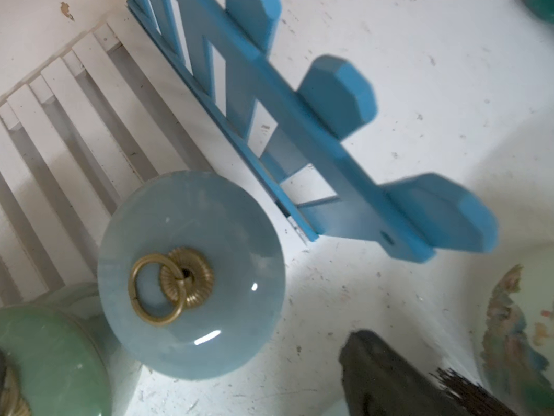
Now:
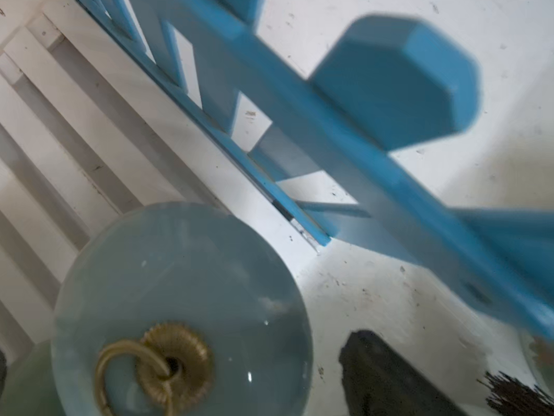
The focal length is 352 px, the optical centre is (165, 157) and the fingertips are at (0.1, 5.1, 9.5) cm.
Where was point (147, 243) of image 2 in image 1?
[173, 203]
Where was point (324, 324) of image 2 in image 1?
[308, 312]
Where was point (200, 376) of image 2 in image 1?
[204, 286]
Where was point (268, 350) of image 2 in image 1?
[251, 282]
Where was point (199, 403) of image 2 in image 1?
[200, 305]
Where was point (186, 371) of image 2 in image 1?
[194, 280]
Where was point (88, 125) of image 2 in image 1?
[131, 117]
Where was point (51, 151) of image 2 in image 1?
[99, 133]
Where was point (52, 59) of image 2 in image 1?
[109, 60]
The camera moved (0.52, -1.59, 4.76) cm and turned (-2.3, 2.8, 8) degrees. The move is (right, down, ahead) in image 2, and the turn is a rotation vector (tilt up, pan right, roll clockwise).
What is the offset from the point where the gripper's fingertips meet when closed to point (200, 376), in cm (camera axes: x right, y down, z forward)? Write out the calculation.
In image 1: (204, 286)
Lens distortion: small
Corrected for the turn = (204, 286) rotated by (2.3, -2.8, -8) degrees = (203, 264)
Shift in y = 264 − 376 = -112 px
Pixels from centre = 264 − 157 = 107 px
Depth = (focal length × move down − pixels from centre × move ahead) ÷ shift = (352 × (-1.59) − 107 × 4.76) ÷ (-112) = (-559.68 − 509.32) ÷ (-112) = -1069 ÷ (-112) = 9.5 cm
Right of the camera ≈ 1.0 cm
Down from the camera ≈ 5.5 cm
From the fingertips = (right, down, depth) − fingertips = (1.0, 5.5, 9.5) − (0.1, 5.1, 9.5) = (0.9, 0.4, 0.0) cm
Would closing now pinch that exact spot? yes
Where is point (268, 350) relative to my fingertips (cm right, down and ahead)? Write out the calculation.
In image 1: (251, 282)
Lens distortion: small
Corrected for the turn = (251, 282) rotated by (2.3, -2.8, -8) degrees = (247, 253)
Shift in y = 253 − 350 = -97 px
Pixels from centre = 253 − 157 = 96 px
Depth = (focal length × move down − pixels from centre × move ahead) ÷ shift = (352 × (-1.59) − 96 × 4.76) ÷ (-97) = (-559.68 − 456.96) ÷ (-97) = -1016.64 ÷ (-97) = 10.5 cm
Right of the camera ≈ 3.1 cm
Down from the camera ≈ 5.4 cm
From the fingertips = (right, down, depth) − fingertips = (3.1, 5.4, 10.5) − (0.1, 5.1, 9.5) = (3.0, 0.3, 1.0) cm
Would closing now pinch that exact spot? maybe
